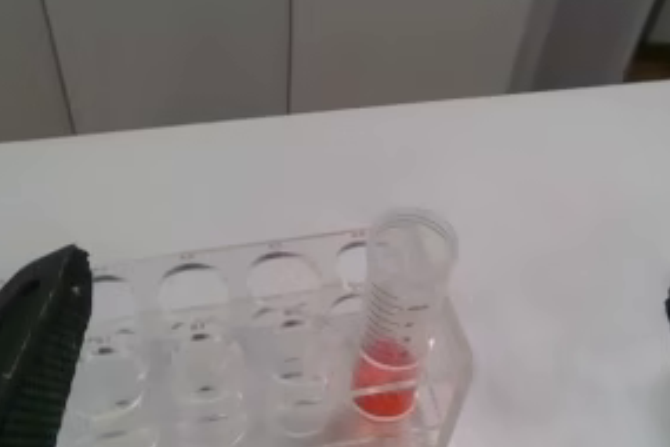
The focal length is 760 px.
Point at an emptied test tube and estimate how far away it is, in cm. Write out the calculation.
Location: (412, 238)
Endpoints: (365, 311), (435, 319)
Size in pixels = sqrt((435 - 365)**2 + (319 - 311)**2) = 70 px
Actual size ~ 2.5 cm
Depth = focal length * actual size / size in pixels = 760 * 2.5 / 70 = 27.1 cm
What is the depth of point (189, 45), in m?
1.300
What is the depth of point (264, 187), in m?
0.442
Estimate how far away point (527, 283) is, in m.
0.406
